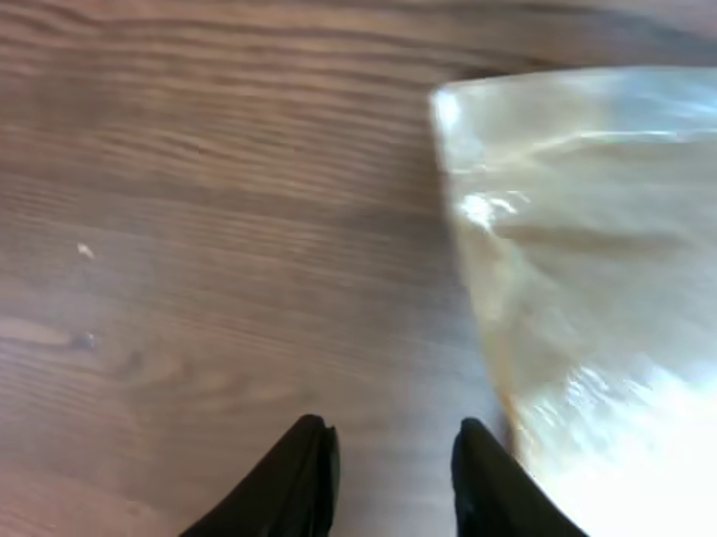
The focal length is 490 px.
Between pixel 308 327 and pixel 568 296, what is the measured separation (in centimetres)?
10.5

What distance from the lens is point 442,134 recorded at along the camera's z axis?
158mm

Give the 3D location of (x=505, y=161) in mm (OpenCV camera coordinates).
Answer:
(48, -34, 154)

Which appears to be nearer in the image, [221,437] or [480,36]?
[480,36]

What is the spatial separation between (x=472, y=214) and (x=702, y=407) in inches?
4.20

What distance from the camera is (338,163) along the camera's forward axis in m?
0.175

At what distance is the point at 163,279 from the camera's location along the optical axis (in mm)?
227

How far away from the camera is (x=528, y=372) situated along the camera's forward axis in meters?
0.181

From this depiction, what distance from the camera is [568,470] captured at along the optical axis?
19.1cm

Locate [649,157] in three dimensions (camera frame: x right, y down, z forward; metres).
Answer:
(0.087, -0.033, 0.139)

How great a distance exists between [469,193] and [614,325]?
68mm

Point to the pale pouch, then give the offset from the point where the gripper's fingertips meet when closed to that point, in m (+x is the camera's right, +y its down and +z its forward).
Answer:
[660,269], offset (0.092, -0.034, 0.054)

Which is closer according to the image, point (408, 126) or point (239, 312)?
point (408, 126)

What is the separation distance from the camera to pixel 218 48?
17.4 centimetres

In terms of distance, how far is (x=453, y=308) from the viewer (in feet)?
0.594

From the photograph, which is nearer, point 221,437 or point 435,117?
point 435,117

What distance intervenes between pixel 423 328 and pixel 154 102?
136 millimetres

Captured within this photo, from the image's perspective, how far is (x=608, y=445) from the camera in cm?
18.1
